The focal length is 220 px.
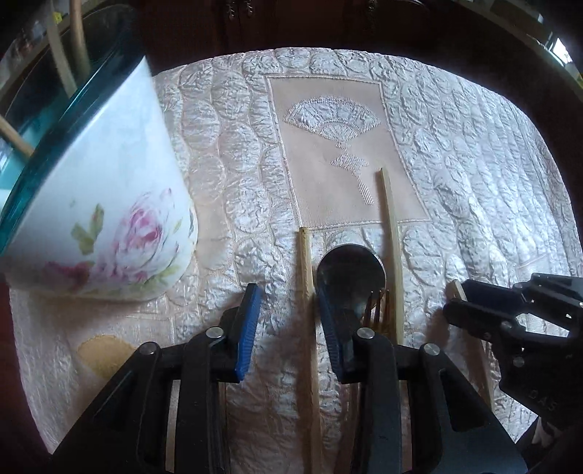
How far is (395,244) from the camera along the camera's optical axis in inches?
5.32

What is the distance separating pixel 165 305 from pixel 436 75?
13.07 inches

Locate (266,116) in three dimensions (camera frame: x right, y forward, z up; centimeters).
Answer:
(-1.7, 15.7, 9.6)

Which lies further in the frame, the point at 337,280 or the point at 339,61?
the point at 339,61

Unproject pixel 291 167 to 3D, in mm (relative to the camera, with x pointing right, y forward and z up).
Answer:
(2, 154, 50)

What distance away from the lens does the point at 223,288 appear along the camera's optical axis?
125mm

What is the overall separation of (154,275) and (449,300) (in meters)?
0.178

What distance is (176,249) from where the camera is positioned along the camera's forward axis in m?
0.109

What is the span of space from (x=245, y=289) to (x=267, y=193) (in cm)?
6.5

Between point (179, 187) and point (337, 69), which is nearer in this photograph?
point (179, 187)

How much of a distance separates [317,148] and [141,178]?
129 mm

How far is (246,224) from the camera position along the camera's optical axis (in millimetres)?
140

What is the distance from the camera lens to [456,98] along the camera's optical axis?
16.2cm

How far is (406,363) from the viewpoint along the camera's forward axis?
0.208ft

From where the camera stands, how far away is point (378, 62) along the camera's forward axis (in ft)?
0.502

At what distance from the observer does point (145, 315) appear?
11.8cm

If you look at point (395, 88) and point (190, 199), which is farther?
point (395, 88)

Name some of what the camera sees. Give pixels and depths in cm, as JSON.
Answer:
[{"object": "steel spoon", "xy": [352, 276], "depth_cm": 11.9}]
